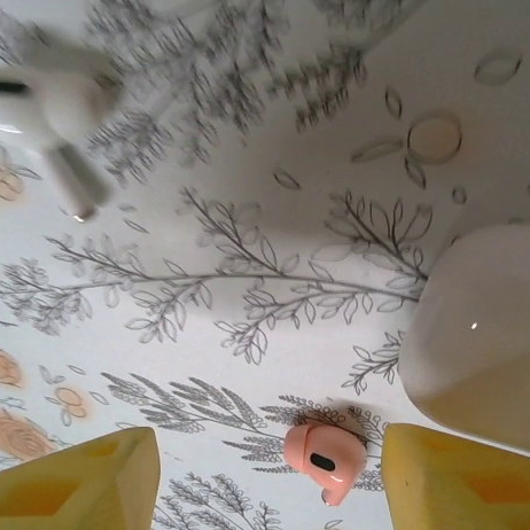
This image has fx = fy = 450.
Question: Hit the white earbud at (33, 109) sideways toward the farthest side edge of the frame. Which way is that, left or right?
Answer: right

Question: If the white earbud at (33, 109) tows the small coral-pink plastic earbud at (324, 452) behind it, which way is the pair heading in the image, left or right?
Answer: left

